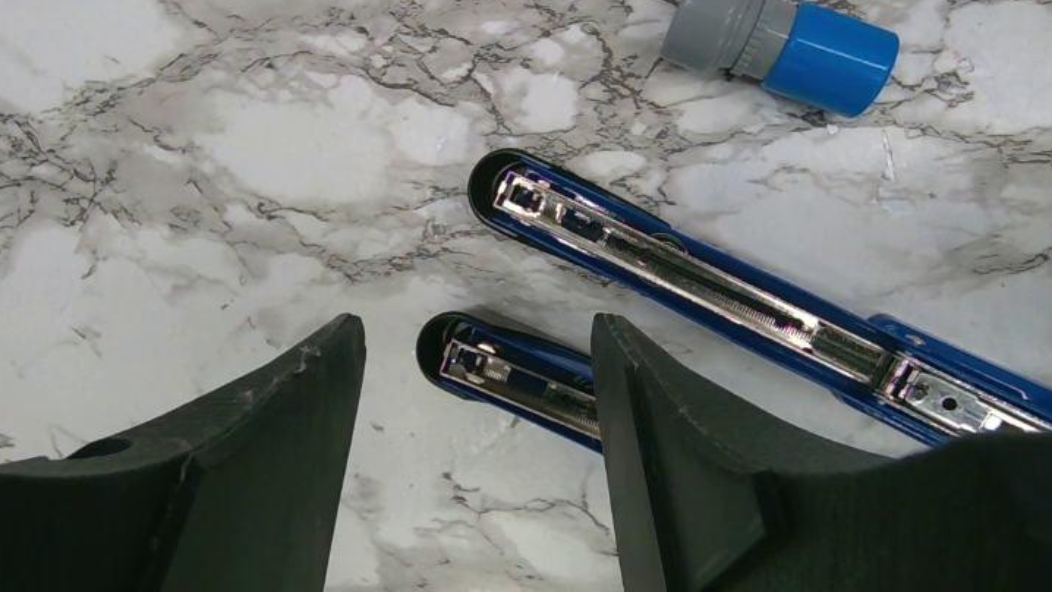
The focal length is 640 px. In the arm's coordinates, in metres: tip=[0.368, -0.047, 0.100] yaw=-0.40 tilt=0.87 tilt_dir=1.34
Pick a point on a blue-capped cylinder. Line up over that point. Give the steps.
Blue-capped cylinder: pixel (818, 56)
Where the gripper would land: (534, 296)
Gap right in the picture ~ 0.089 m
Gap up in the picture ~ 0.075 m
Picture right, in the arm's axes = (cos(yaw), sin(yaw)) = (cos(-0.40), sin(-0.40)) = (0.921, -0.389)
Picture up, in the arm's axes = (-sin(yaw), cos(yaw)) = (0.389, 0.921)
Move = gap right * picture right + gap up * picture up = 0.089 * (0.921, -0.389) + 0.075 * (0.389, 0.921) = (0.111, 0.034) m
New position = tip + move = (0.368, -0.047) + (0.111, 0.034) = (0.479, -0.013) m
Length of the move = sqrt(0.111**2 + 0.034**2) = 0.116 m
Already lined up (within 0.02 m)? 0.116 >= 0.02, so no
